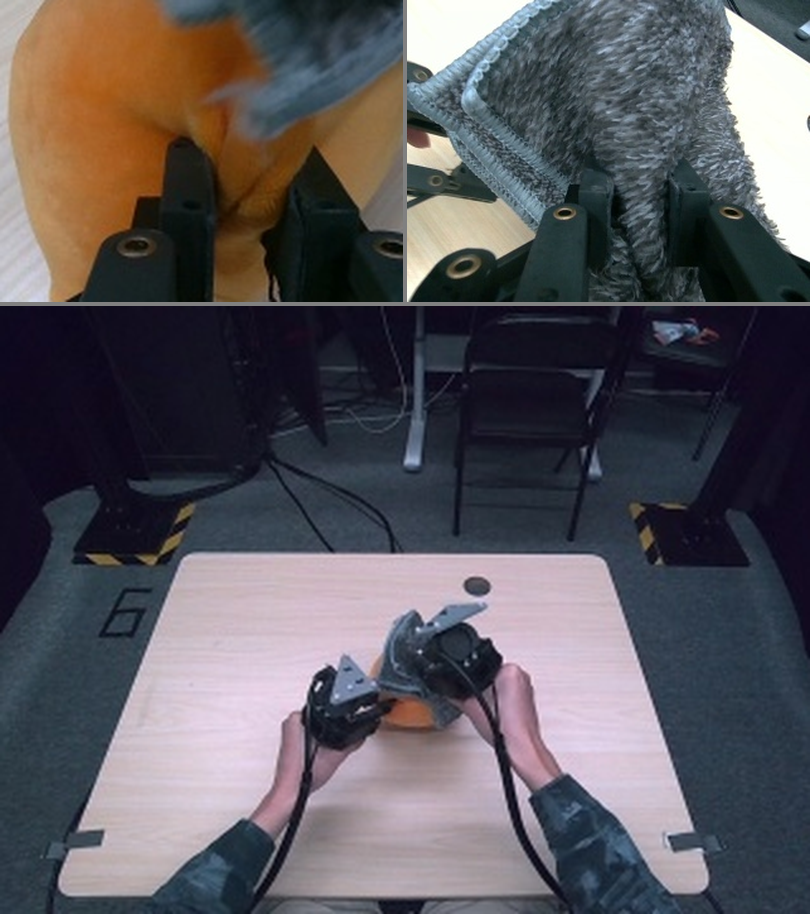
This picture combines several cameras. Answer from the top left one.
Of the two, the orange cloth @ [106, 84] and pixel [381, 271], the one nearest the camera is pixel [381, 271].
Pixel [285, 234] has a depth from the camera of 85 mm.
In this photo, of pixel [148, 67] and pixel [117, 271], the more distant one is pixel [148, 67].
In the depth comparison of pixel [139, 157] and pixel [34, 252], the closer one is pixel [139, 157].
In this image, the depth of pixel [58, 98] is roughly 104 mm.
